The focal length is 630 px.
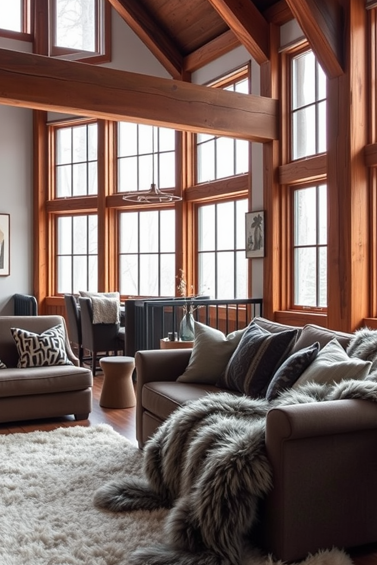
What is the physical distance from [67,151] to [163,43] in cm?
208

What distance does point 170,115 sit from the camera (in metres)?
5.45

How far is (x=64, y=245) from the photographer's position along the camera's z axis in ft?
28.8

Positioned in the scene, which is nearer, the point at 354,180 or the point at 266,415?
the point at 266,415

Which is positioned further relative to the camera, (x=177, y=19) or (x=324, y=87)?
(x=177, y=19)

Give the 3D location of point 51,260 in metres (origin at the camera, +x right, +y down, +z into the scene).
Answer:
(-1.91, -0.31, 8.80)

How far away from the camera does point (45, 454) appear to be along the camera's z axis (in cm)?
392

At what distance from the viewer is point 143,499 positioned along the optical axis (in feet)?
9.98

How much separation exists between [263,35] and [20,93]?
8.24 feet

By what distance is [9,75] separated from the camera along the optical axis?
4.81 m

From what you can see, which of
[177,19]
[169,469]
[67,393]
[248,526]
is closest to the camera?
[248,526]

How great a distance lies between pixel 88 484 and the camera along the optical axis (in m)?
3.35

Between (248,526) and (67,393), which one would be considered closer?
(248,526)

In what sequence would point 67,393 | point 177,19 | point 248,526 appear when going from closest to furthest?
point 248,526 < point 67,393 < point 177,19

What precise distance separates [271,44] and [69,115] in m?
3.45

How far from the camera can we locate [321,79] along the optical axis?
18.5ft

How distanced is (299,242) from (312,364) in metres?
3.01

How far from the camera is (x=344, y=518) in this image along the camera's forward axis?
98.4 inches

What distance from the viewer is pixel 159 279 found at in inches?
310

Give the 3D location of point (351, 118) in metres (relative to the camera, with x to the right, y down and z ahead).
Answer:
(1.30, -1.31, 5.04)

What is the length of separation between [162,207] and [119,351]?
186cm

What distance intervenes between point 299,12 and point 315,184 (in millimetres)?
1470

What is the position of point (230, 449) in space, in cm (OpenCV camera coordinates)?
(16, 65, 249)
